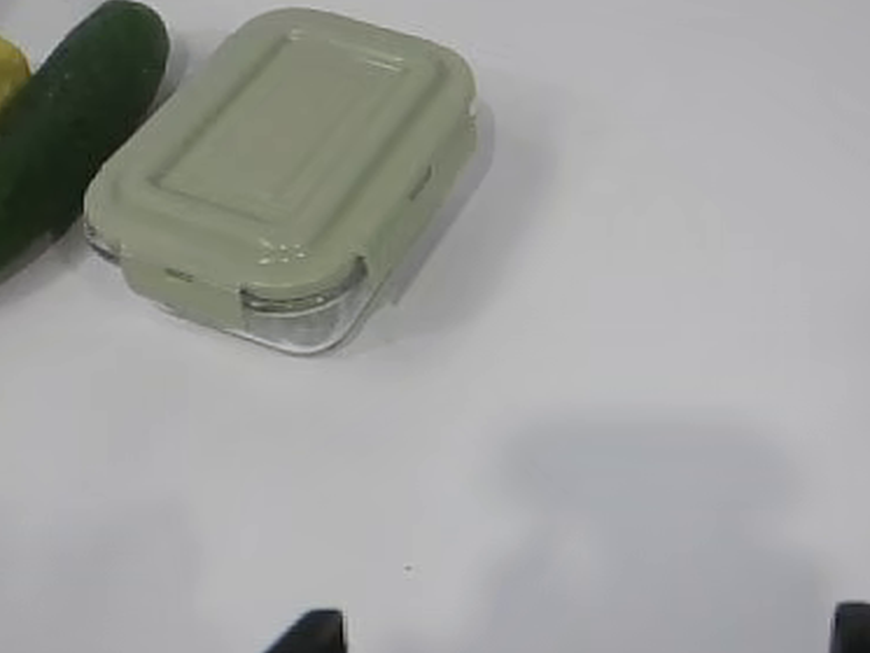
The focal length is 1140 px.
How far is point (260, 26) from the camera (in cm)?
44.6
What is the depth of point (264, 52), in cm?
43.7
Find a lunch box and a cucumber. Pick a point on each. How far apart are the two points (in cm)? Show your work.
Lunch box: pixel (283, 173), depth ≈ 39.9 cm
Cucumber: pixel (29, 150), depth ≈ 43.6 cm
Offset in the image plane ≈ 10.7 cm
Depth offset = 43.6 - 39.9 = 3.7 cm
Total distance = √(offset in the image plane² + depth offset²) = √(10.7² + 3.7²) = 11.3 cm
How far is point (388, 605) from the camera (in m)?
0.370
